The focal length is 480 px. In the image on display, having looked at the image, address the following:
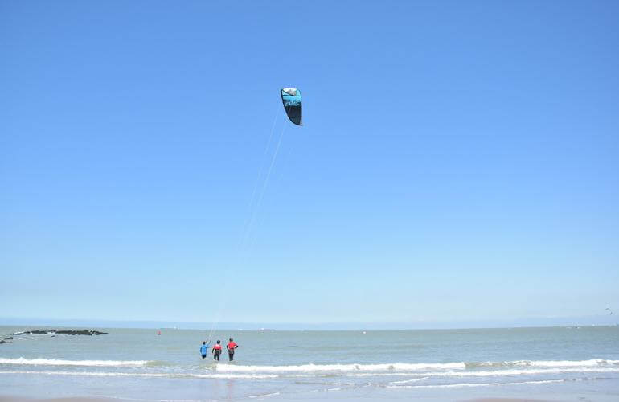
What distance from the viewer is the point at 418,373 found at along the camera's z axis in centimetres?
1931

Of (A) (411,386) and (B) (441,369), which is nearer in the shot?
(A) (411,386)

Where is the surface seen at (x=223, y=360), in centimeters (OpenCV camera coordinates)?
(-469, 866, 2578)

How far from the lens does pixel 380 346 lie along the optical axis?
4275 cm

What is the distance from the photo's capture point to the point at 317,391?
44.1 ft

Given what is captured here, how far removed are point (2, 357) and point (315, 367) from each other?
1885 centimetres

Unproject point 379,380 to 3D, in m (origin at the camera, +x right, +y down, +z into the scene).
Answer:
(2.38, 6.14, 16.25)

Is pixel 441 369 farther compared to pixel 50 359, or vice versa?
pixel 50 359

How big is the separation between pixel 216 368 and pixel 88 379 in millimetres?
5763

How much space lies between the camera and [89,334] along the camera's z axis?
251 feet

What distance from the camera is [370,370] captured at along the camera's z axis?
21.2 metres

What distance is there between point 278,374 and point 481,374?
8120 millimetres

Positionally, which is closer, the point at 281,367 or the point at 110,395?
the point at 110,395

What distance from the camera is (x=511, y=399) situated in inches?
473

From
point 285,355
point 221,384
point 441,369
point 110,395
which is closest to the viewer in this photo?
point 110,395

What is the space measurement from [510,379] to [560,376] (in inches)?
86.2

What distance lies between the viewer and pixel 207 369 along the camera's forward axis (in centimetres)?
2064

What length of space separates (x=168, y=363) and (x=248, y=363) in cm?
403

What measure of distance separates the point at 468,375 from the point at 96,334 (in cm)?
7536

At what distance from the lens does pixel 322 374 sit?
61.6ft

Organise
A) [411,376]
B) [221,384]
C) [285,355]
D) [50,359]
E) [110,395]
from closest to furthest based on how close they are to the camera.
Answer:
[110,395], [221,384], [411,376], [50,359], [285,355]

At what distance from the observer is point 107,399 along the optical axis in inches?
472

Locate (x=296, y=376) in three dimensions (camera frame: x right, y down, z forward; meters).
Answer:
(-0.50, 6.61, 17.89)
